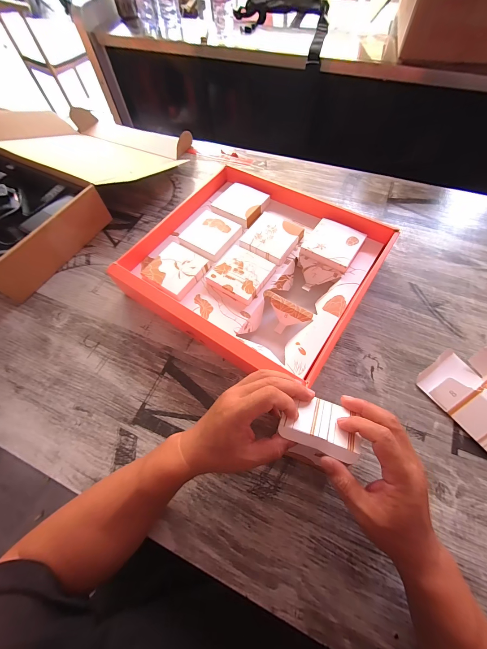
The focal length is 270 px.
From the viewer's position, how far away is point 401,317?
0.450 m

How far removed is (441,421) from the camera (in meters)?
0.370

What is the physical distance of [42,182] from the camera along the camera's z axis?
599 mm

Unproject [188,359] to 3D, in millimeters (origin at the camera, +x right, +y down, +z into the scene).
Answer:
(-91, 57, 434)

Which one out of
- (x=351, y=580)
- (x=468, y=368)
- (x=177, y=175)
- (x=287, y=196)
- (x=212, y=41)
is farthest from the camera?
(x=212, y=41)

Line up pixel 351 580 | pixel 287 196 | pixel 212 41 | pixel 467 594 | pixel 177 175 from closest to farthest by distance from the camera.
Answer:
pixel 467 594 < pixel 351 580 < pixel 287 196 < pixel 177 175 < pixel 212 41

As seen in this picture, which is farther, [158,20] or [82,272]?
[158,20]

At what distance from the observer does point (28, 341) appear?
1.528 ft

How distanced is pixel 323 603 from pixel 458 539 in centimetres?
17.2

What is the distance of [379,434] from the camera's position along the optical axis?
255 millimetres

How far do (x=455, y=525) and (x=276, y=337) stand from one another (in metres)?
0.319

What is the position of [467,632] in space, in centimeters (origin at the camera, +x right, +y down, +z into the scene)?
(18.9, 25.9, 22.3)

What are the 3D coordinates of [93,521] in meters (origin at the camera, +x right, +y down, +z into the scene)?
(-0.157, 0.206, 0.278)

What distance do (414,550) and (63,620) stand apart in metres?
0.313

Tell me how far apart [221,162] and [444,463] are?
763mm

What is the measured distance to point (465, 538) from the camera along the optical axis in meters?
0.310

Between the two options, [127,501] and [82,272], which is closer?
[127,501]

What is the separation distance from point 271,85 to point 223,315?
131.9 cm

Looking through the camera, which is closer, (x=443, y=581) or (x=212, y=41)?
(x=443, y=581)

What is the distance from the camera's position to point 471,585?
29.5cm

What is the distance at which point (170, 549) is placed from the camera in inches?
12.61

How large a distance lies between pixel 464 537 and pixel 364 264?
1.264 feet

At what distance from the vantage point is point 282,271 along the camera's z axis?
0.459m
